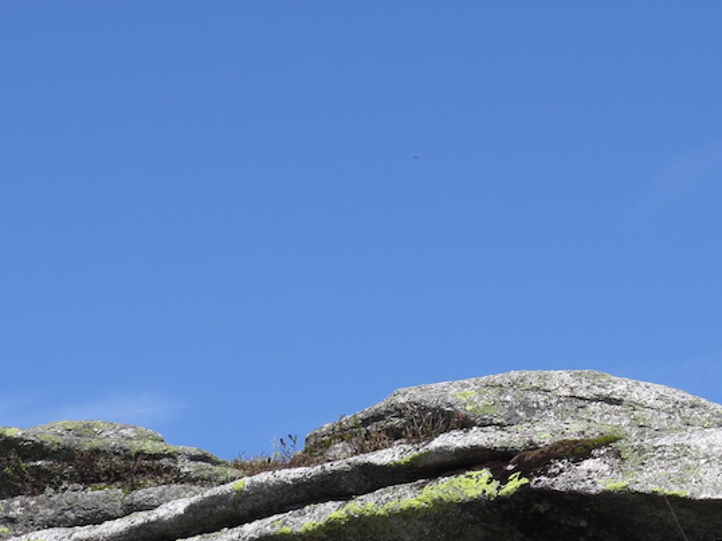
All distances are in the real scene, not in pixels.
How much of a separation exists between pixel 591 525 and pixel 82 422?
31.4 feet

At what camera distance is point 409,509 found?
1479cm

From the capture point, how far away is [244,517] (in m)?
16.3

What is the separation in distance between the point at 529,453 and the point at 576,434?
602 millimetres

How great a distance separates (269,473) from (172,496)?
2.88 meters

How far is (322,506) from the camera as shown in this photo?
15.5 metres

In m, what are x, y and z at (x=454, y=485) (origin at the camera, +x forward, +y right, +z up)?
(14.72, 0.98, -2.27)

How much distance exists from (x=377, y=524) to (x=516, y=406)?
306cm

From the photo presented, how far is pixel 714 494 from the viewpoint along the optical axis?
13.2m

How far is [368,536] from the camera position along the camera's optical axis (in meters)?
15.2

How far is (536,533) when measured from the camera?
14599 millimetres

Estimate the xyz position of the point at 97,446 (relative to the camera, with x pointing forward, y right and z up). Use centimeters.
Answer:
(2058, -377, -254)

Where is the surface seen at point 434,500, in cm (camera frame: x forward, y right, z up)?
(1468, 76, -242)

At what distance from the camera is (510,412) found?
17180 millimetres

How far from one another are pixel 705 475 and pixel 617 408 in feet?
13.8

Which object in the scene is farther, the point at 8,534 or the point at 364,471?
the point at 8,534

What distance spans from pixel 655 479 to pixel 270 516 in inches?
186

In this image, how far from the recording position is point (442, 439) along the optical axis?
1534cm

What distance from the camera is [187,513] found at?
1661cm
